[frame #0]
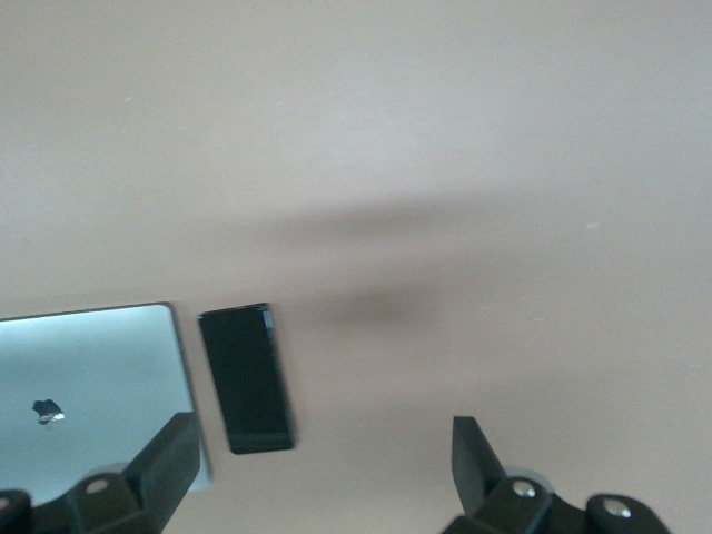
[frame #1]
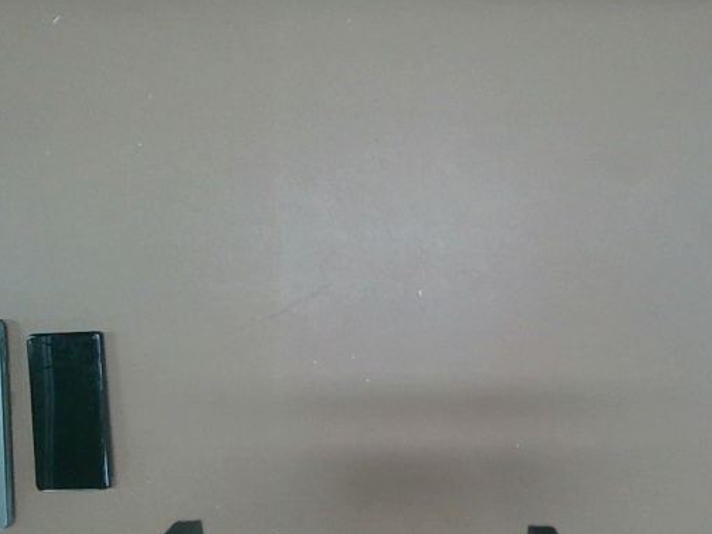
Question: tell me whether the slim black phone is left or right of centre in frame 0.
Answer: left

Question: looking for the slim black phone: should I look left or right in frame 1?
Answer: left

